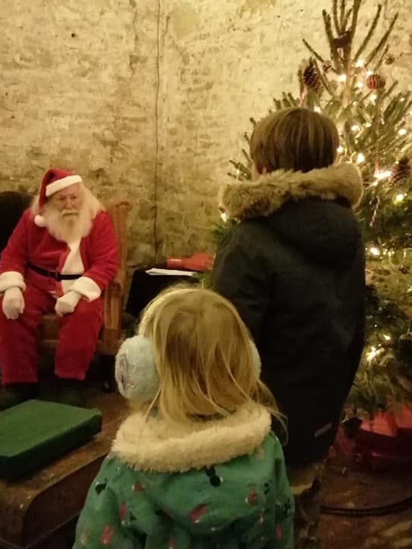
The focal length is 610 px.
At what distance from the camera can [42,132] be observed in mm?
5214

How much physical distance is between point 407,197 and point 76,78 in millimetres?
3415

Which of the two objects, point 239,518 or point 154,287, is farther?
point 154,287

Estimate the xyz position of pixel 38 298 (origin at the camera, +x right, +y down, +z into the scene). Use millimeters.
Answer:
(-1008, 144, 3676)

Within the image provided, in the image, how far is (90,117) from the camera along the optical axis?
5.49m

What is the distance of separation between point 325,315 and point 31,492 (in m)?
1.06

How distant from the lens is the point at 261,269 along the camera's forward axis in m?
1.56

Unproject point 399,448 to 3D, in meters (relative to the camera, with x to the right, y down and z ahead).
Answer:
(1.04, 0.94, 3.38)

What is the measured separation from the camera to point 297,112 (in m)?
1.68

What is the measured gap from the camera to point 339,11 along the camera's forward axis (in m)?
4.50

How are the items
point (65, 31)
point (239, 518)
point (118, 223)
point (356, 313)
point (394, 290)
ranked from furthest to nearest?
point (65, 31) → point (118, 223) → point (394, 290) → point (356, 313) → point (239, 518)

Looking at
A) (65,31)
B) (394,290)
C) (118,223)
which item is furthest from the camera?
(65,31)

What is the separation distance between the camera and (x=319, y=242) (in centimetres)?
160

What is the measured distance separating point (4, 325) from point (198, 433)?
2588 mm

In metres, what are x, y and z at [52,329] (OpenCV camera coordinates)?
(-0.91, 0.33, 3.63)

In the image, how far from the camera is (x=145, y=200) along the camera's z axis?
19.6 feet

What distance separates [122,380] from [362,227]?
2087 millimetres

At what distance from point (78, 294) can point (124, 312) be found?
1059 millimetres

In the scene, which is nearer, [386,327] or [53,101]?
[386,327]

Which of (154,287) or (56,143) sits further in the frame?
(56,143)

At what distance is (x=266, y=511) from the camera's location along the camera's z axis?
1.27m

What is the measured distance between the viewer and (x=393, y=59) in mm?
3689

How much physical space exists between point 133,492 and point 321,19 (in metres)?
4.25
